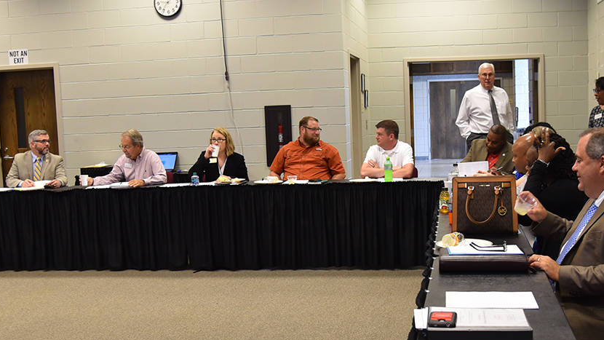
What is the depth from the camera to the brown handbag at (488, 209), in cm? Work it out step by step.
Edge pixels: (450, 216), (517, 216)
Real size across the line of sight ≈ 29.0 cm
Size in pixels = 517 - 450 = 67 px
Focal length ≈ 720 px
Distance = focal length × real size / size in pixels = 720 × 29.0 / 67 = 311.6 cm
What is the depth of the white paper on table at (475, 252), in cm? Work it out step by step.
Edge pixels: (447, 250), (521, 249)
Real size across the line of sight ≈ 26.9 cm
Size in pixels = √((521 - 447)² + (250 - 249)²) = 74 px
Distance = focal length × real size / size in pixels = 720 × 26.9 / 74 = 261.7 cm
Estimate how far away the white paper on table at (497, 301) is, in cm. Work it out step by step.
Edge pixels: (445, 300), (536, 300)
Real size across the line of sight ≈ 26.6 cm
Size in pixels = 536 - 445 = 91 px
Distance = focal length × real size / size in pixels = 720 × 26.6 / 91 = 210.5 cm
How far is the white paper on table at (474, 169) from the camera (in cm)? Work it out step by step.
Edge pixels: (457, 169), (488, 167)
Real size across the line of sight ≈ 17.7 cm
Size in pixels = √((488 - 457)² + (169 - 167)²) = 31 px
Distance = focal length × real size / size in pixels = 720 × 17.7 / 31 = 411.1 cm
